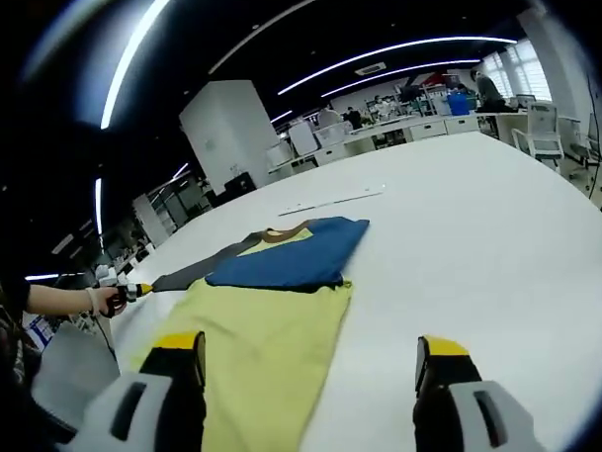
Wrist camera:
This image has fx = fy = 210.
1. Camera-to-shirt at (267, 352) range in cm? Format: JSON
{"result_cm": 18}
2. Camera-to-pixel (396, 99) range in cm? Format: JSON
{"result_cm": 451}
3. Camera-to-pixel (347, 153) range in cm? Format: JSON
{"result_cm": 224}
